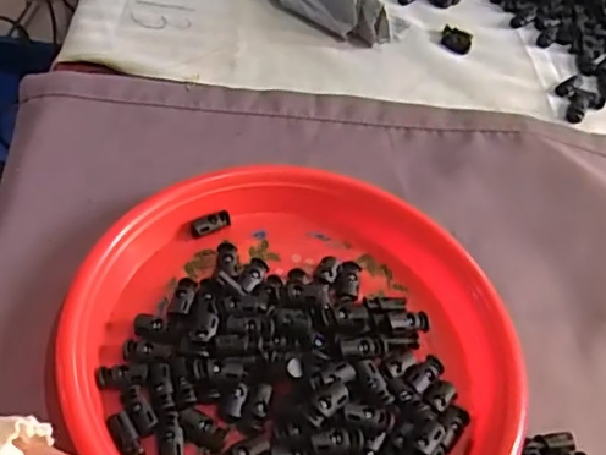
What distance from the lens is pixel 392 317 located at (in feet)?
1.375

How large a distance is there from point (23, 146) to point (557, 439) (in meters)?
0.405

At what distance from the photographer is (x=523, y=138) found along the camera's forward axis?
0.555m

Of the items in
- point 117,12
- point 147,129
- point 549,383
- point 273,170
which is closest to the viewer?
point 549,383

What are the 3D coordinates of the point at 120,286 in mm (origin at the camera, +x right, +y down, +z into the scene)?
(-114, 37, 419)

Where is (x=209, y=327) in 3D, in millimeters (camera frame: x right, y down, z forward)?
(-54, 57, 391)

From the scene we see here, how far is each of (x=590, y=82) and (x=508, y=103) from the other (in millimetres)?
92

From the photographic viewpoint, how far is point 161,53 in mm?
579

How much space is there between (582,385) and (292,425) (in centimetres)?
18.2

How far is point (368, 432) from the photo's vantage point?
0.372 metres

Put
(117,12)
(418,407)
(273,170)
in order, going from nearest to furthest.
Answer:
(418,407) → (273,170) → (117,12)

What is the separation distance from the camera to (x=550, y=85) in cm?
62.7

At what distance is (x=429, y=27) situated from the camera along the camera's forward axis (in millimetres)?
664

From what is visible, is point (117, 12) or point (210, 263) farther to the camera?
point (117, 12)

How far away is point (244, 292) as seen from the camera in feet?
1.374

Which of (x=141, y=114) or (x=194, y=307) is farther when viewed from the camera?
(x=141, y=114)

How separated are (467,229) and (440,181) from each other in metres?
0.046

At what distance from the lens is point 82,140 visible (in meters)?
0.507

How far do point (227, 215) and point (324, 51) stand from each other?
226mm

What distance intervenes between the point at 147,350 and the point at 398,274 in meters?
0.174

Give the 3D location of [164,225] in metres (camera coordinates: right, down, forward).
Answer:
(-0.092, -0.001, 0.446)

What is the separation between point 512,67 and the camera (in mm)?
640

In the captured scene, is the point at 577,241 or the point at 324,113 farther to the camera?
the point at 324,113
